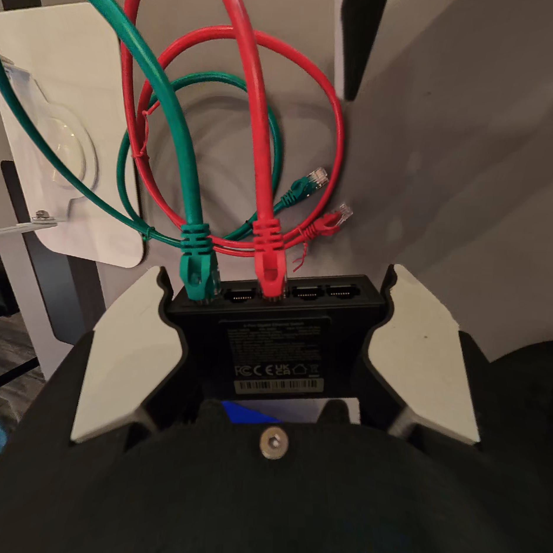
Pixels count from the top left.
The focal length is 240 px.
Give me the range from the camera to the point at [33, 170].
Options: 0.265 meters | 0.136 meters
0.265 meters
I'm trying to figure out if the point at [195, 28] or the point at [403, 394] is closer to the camera. Which?
Options: the point at [403, 394] | the point at [195, 28]
the point at [403, 394]
The point at [36, 364] or the point at [147, 82], which one's closer?
Options: the point at [147, 82] | the point at [36, 364]
the point at [147, 82]
I'm trying to tell which is farther from the camera, the point at [266, 26] or the point at [130, 312].
Options: the point at [130, 312] | the point at [266, 26]
the point at [266, 26]
Any idea how far the point at [147, 82] is from the point at [130, 312]?
Options: 0.175 meters | 0.084 meters
0.175 meters
